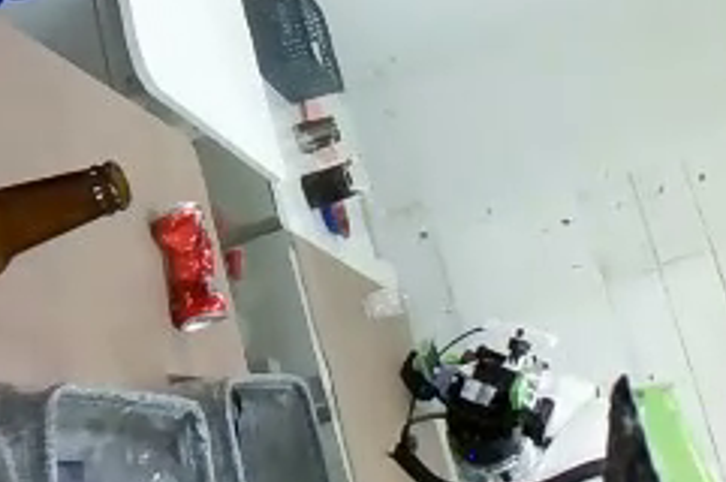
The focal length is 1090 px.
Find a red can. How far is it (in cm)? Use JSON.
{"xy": [200, 302], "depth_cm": 109.7}
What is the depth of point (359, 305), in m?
2.43
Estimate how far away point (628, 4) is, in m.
3.70
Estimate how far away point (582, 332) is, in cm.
351.6
